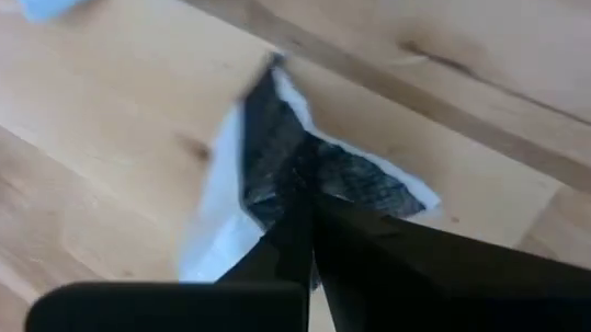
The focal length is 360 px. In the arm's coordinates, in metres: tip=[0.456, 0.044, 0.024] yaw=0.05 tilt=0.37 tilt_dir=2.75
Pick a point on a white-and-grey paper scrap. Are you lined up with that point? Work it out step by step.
White-and-grey paper scrap: at (252, 182)
Spot straight below the gripper: (326, 184)
Offset right in the image ≈ -0.021 m
Offset up in the image ≈ 0.004 m
Image right, in the arm's axes = (cos(yaw), sin(yaw)) = (cos(0.05), sin(0.05)) = (0.999, 0.050)
Image up, in the arm's axes = (-sin(yaw), cos(yaw)) = (-0.050, 0.999)
Move = offset right * image right + offset up * image up = -0.021 * (0.999, 0.050) + 0.004 * (-0.050, 0.999) = (-0.021, 0.003) m
Target = tip + move = (0.456, 0.044) + (-0.021, 0.003) = (0.435, 0.047) m
Distance to move = sqrt((-0.021)^2 + 0.003^2) = 0.021 m
Lined up (within 0.02 m)? 0.021 >= 0.02, so no
